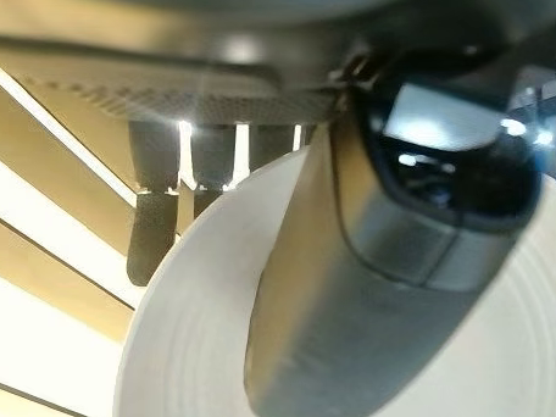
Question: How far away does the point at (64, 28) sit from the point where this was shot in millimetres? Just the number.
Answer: 50

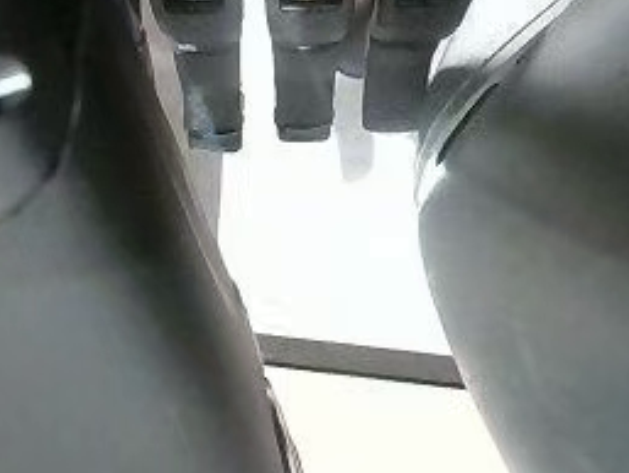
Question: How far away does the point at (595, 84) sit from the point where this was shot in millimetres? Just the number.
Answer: 100

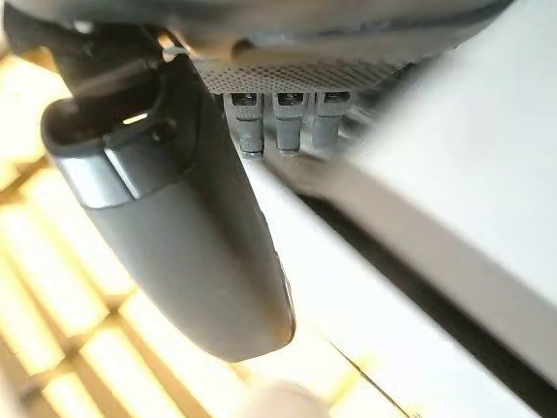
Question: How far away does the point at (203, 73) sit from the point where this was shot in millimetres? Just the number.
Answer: 66

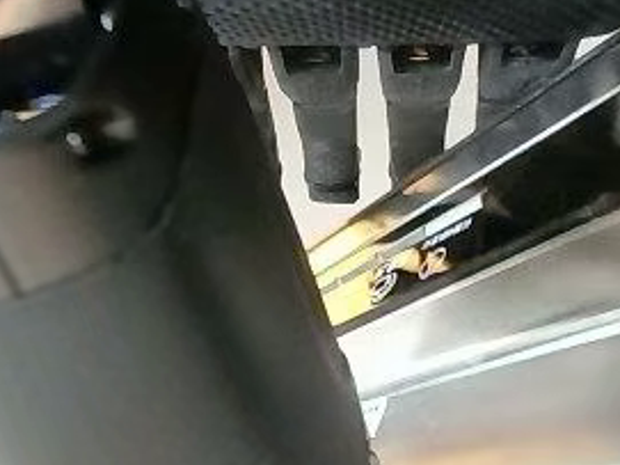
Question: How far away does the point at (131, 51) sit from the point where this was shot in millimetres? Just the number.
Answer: 55

